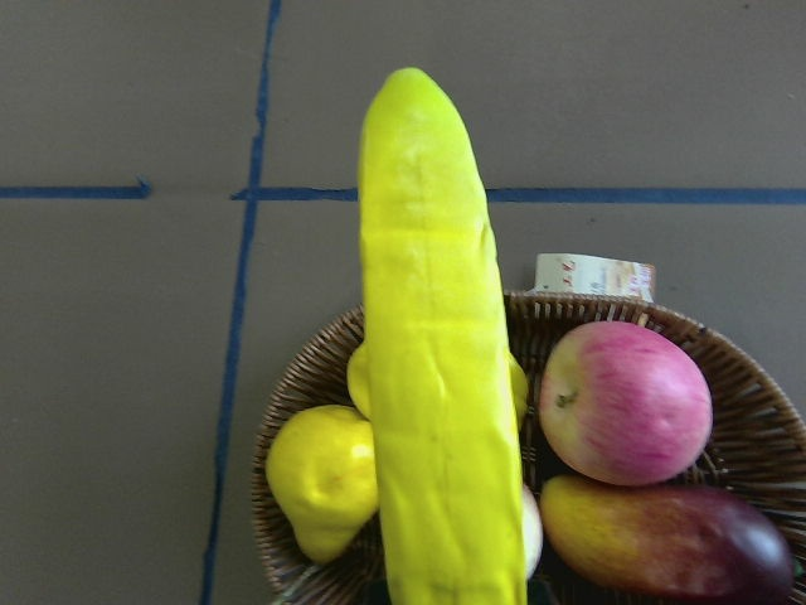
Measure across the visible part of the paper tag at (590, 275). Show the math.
True size ~ 7.3 cm
Endpoints: (536, 271), (654, 281)
Size in pixels = sqrt((654 - 536)**2 + (281 - 271)**2) = 118 px
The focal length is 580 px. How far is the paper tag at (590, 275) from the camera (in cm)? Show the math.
Depth = focal length * true size / size in pixels = 580 * 7.3 / 118 = 35.9 cm
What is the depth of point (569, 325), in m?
0.339
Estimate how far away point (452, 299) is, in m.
0.116
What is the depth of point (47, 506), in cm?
43.0
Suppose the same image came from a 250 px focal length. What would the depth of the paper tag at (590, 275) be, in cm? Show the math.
Depth = focal length * true size / size in pixels = 250 * 7.3 / 118 = 15.5 cm
